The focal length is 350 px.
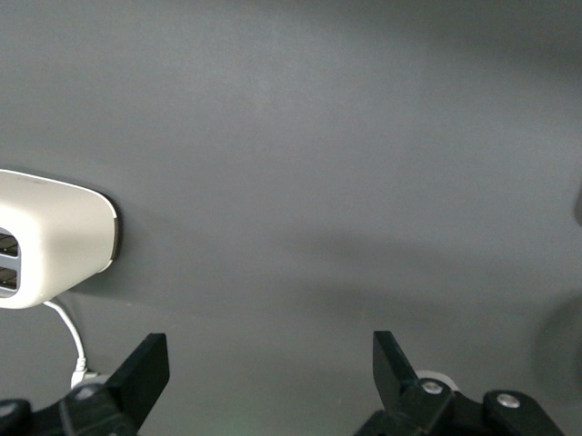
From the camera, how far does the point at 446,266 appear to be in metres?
0.532

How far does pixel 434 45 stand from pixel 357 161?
7.11 inches

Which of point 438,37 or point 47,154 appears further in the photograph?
point 47,154

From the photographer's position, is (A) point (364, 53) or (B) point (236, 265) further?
(B) point (236, 265)

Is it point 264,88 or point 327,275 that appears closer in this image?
point 264,88

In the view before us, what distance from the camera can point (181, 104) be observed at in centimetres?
50.7

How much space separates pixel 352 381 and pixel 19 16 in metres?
0.743

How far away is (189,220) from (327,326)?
27.6 cm

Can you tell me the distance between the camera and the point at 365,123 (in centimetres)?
49.5

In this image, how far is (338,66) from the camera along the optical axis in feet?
1.578

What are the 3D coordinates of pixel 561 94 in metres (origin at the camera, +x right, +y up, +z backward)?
(0.359, 0.171, -0.469)

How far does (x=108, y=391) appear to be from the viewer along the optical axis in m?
0.114

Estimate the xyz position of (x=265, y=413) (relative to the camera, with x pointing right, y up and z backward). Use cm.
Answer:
(-5.0, -33.6, -61.2)

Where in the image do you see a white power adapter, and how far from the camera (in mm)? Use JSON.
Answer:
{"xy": [55, 240], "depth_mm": 414}

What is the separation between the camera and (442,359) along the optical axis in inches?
22.24

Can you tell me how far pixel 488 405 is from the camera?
9.7 cm

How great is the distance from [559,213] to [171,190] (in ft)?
1.874

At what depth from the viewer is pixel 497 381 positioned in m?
0.566
